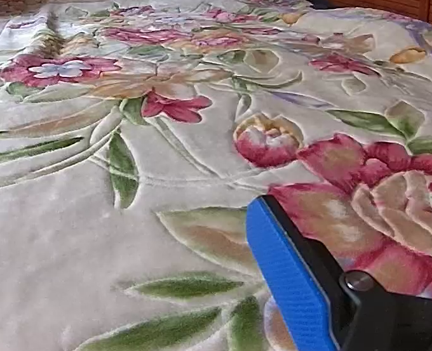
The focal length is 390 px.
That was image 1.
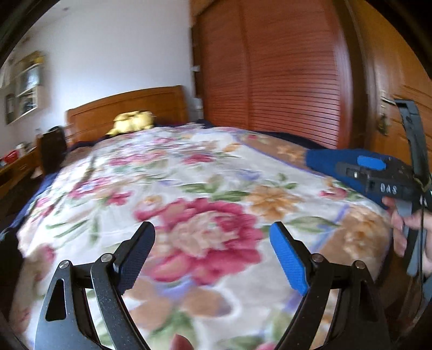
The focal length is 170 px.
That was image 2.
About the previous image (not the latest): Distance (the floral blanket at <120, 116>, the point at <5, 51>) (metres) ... 0.434
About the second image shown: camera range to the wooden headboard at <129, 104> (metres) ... 1.523
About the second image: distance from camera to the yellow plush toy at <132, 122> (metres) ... 1.397
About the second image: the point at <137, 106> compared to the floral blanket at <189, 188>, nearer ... floral blanket at <189, 188>
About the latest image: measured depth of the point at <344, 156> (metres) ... 0.460
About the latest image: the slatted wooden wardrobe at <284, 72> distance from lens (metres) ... 0.745
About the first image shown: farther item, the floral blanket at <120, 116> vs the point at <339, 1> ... point at <339, 1>
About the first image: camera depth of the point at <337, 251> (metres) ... 0.282
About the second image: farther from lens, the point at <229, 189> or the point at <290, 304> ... point at <229, 189>
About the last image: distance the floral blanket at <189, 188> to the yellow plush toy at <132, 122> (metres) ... 1.256
